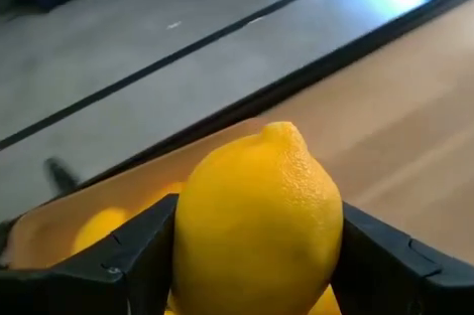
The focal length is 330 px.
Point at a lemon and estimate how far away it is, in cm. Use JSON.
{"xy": [258, 214], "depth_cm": 7.9}
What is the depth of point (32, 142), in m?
1.617
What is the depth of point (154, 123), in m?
1.577
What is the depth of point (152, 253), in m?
0.078
